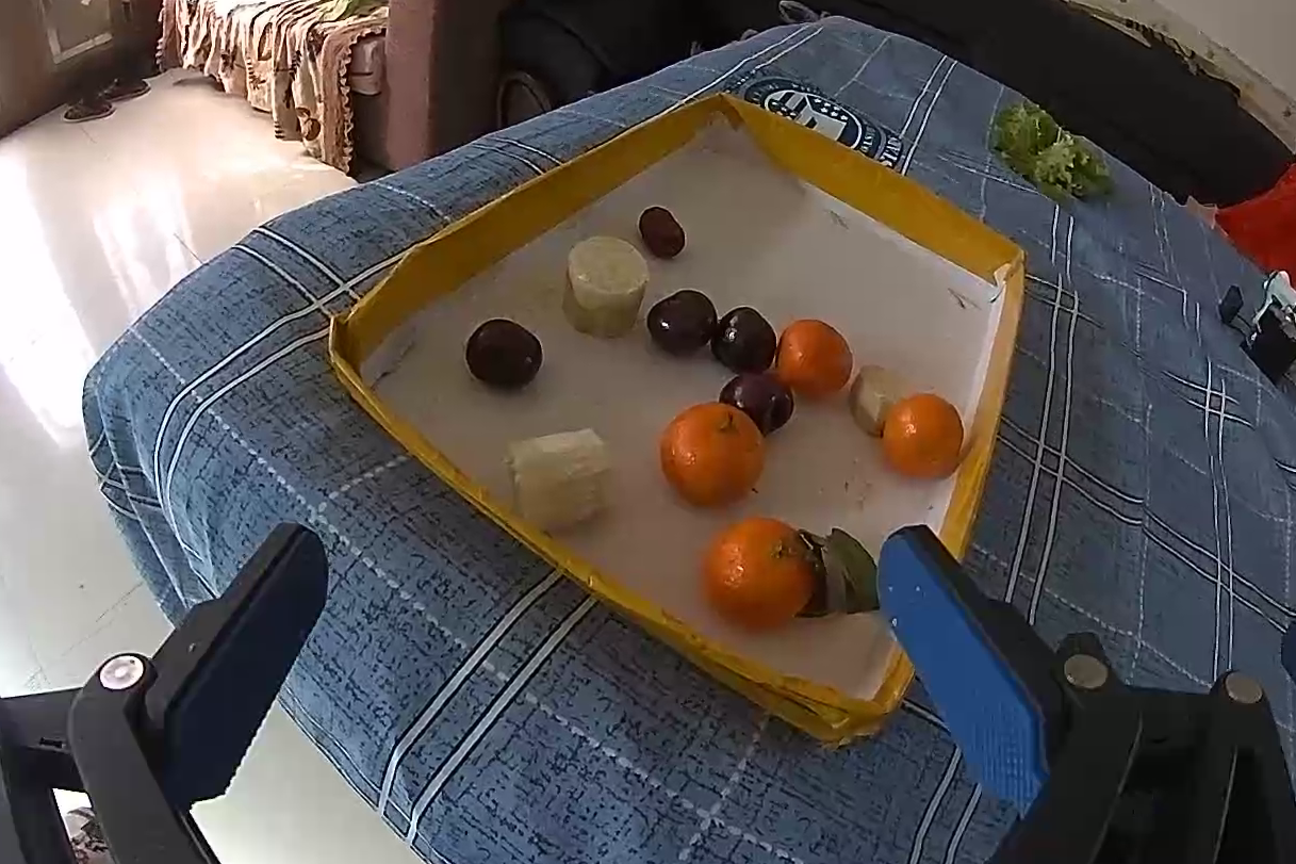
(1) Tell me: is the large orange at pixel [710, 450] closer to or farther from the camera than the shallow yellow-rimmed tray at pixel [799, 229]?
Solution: closer
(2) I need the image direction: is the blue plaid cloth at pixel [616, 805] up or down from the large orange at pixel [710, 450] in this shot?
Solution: down
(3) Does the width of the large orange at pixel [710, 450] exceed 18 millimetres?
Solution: Yep.
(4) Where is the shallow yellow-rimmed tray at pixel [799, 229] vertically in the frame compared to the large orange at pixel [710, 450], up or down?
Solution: up
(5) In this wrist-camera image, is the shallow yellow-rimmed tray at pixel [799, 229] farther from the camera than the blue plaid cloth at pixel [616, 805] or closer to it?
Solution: farther
